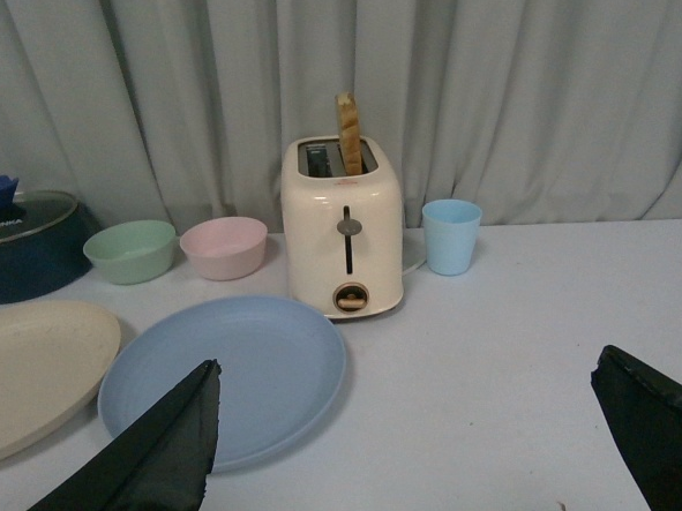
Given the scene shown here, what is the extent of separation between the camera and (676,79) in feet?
1.961

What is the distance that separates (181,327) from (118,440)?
1.526 feet

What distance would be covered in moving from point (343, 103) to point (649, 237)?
52.0cm

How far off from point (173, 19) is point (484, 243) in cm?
51.1

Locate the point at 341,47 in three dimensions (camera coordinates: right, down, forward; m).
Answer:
(0.000, -0.262, 0.580)

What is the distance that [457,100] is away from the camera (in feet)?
1.988

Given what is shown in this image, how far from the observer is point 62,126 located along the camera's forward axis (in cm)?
61.5

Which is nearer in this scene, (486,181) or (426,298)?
(426,298)

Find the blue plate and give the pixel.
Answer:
(223, 375)

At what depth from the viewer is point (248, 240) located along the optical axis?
68.6 cm

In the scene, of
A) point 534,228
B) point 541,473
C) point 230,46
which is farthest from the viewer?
point 534,228

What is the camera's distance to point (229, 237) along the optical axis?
69.3 centimetres

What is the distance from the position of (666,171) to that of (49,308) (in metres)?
0.867

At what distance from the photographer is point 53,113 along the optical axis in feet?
1.990

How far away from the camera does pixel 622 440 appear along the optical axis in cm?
9.0

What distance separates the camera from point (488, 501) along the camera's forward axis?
343 mm

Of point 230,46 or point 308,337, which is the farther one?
point 230,46

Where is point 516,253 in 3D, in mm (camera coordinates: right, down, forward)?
(255, -3, 661)
